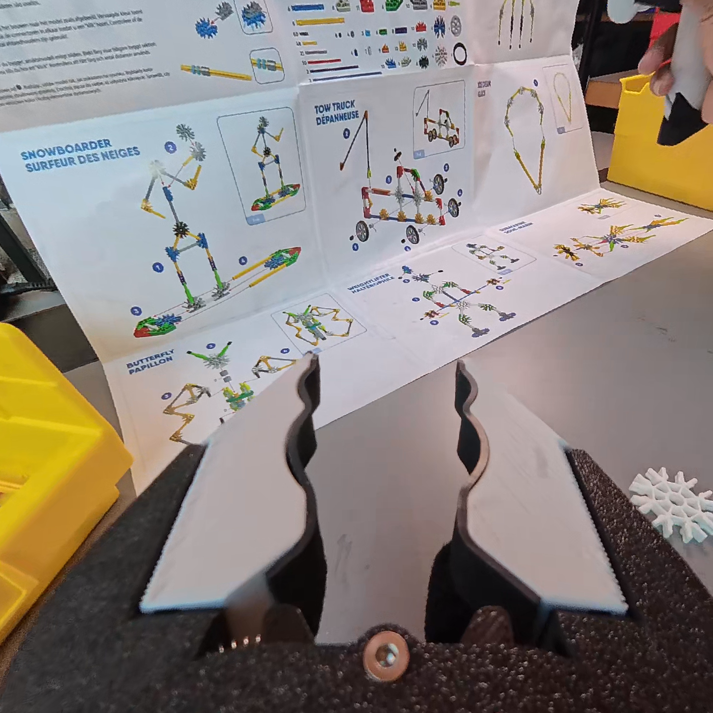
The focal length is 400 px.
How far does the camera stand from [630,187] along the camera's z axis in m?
0.489

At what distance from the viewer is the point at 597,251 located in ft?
1.245

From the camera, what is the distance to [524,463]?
3.29 inches

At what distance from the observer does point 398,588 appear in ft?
0.541

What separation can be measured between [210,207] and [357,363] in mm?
150

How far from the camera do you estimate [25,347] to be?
174 millimetres

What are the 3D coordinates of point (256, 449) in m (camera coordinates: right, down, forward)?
(-0.022, 0.022, 0.093)

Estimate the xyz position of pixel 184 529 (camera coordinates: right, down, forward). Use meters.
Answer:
(-0.031, 0.032, 0.073)

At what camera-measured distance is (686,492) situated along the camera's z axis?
0.177m

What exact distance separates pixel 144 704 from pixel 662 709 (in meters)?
0.064

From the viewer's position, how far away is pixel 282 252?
34.6 cm

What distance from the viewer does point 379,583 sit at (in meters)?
0.168

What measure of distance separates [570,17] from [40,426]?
604 mm

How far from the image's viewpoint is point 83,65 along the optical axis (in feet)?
0.861

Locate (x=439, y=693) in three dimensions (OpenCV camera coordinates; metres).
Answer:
(0.010, 0.041, 0.043)

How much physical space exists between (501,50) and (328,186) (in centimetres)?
24.1

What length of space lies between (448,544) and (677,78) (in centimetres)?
39.9

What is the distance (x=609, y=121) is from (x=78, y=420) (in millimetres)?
941
